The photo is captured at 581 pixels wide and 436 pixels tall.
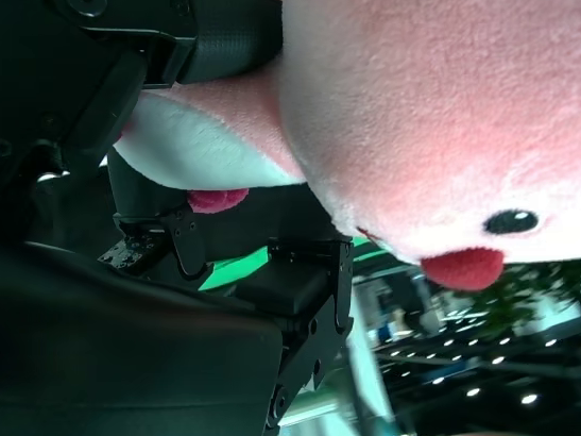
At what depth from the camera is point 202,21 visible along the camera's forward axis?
0.07 m

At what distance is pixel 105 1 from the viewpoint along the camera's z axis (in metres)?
0.07

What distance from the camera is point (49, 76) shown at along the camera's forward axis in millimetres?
63

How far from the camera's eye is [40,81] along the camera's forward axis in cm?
6.2

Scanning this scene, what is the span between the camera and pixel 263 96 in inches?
3.27

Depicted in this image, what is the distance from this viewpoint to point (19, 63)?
0.202 ft

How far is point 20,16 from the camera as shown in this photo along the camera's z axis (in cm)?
6.3

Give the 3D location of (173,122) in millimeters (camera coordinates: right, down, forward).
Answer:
(-24, -20, 86)

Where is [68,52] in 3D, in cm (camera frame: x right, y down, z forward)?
(-3.4, -2.6, 6.4)

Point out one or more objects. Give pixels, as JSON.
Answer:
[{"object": "doll", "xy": [461, 116]}]

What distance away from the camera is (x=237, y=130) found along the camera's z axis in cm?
8.6
